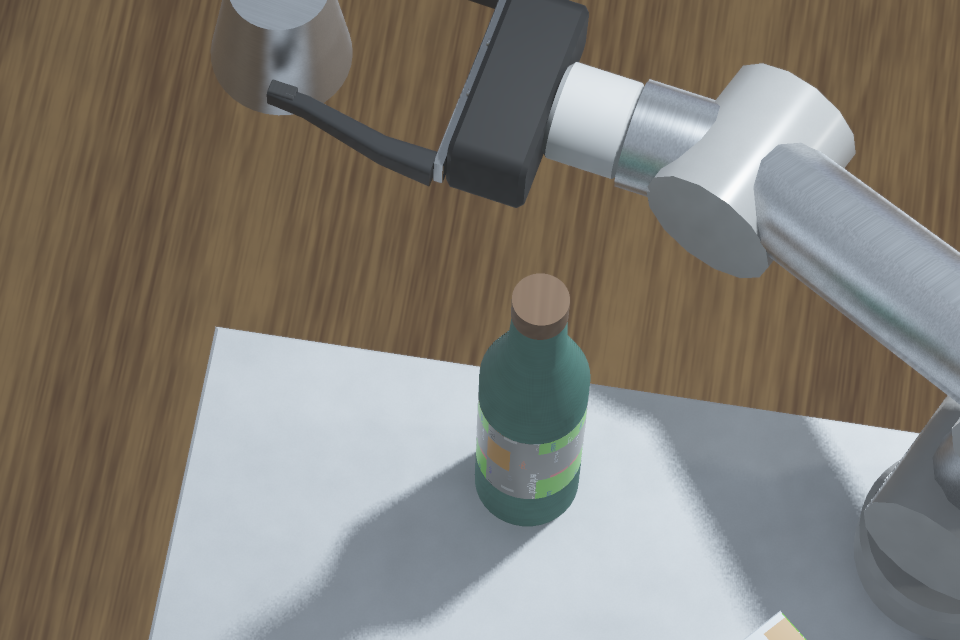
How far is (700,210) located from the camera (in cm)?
189.7

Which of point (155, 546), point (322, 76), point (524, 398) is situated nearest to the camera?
point (524, 398)

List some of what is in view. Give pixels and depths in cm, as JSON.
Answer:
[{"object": "bottle", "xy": [532, 409], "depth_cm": 183.2}]

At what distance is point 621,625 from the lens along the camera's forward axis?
6.365ft

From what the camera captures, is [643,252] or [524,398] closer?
[524,398]

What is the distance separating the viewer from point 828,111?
1903 millimetres

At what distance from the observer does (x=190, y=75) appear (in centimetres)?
311.1

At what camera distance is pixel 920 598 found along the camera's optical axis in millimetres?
1913

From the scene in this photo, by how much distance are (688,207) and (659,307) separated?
1117 millimetres

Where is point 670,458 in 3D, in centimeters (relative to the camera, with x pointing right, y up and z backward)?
(11.0, -8.0, -198.6)

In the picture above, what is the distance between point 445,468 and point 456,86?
1169 mm

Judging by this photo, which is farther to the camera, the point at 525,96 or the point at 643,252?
the point at 643,252

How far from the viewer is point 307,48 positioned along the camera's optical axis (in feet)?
6.33

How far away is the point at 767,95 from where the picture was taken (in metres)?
1.90

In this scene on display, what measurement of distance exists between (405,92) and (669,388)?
1.224 ft

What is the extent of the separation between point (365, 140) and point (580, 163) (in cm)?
12.1

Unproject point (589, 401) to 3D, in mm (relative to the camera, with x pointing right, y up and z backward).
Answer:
(64, -47, -2001)

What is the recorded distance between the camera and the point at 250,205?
305.4 centimetres
